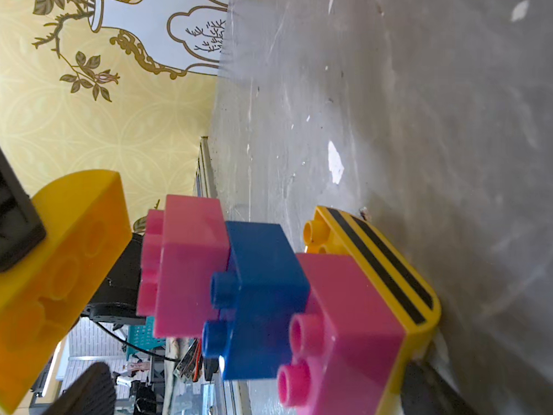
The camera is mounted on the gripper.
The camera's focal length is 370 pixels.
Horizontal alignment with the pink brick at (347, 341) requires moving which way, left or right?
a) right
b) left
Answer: a
